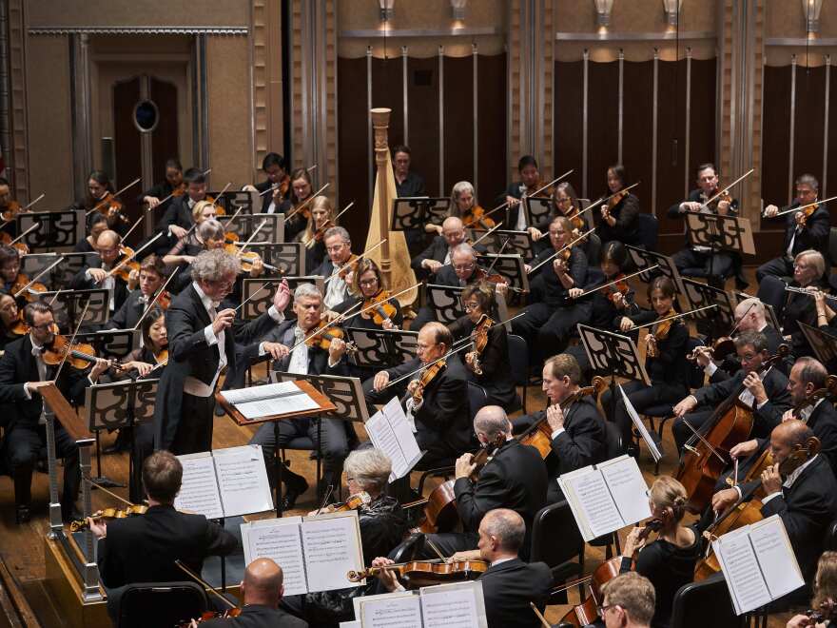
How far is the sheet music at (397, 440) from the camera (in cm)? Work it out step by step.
Edges: (379, 409), (409, 472)
True size ≈ 31.8 cm
Apparent size = √((409 - 379)² + (472 - 409)²) = 70 px
Focal length ≈ 2210 px
Distance = focal length × true size / apparent size = 2210 × 31.8 / 70 = 1004.0 cm
